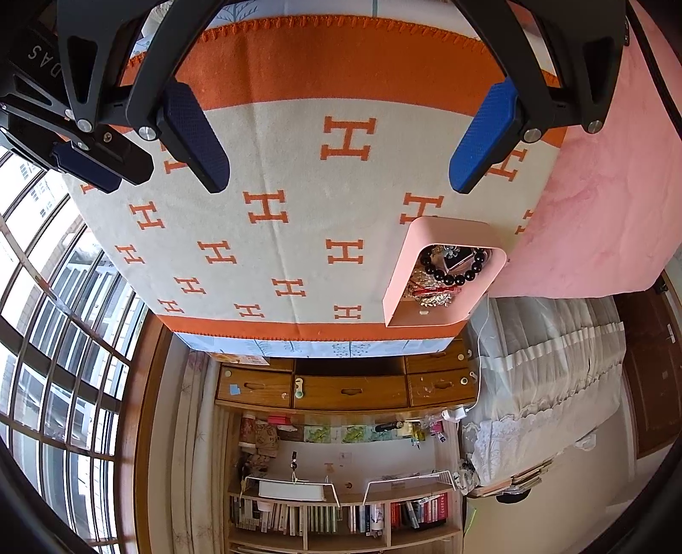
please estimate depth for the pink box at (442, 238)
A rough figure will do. Approx. 267 millimeters
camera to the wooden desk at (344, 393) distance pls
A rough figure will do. Approx. 1014 millimeters
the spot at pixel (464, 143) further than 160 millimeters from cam Nope
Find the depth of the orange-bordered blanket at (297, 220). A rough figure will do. Approx. 295 millimeters
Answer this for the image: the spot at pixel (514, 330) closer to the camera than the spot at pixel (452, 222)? Nope
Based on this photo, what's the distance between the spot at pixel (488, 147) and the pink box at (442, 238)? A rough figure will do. Approx. 202 millimeters
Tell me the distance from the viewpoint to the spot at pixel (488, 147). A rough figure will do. Approx. 74 millimeters
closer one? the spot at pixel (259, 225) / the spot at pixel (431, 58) The spot at pixel (431, 58)
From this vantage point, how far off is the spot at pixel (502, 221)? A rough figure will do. Approx. 295 millimeters
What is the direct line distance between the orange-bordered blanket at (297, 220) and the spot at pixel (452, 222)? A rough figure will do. Approx. 181 millimeters
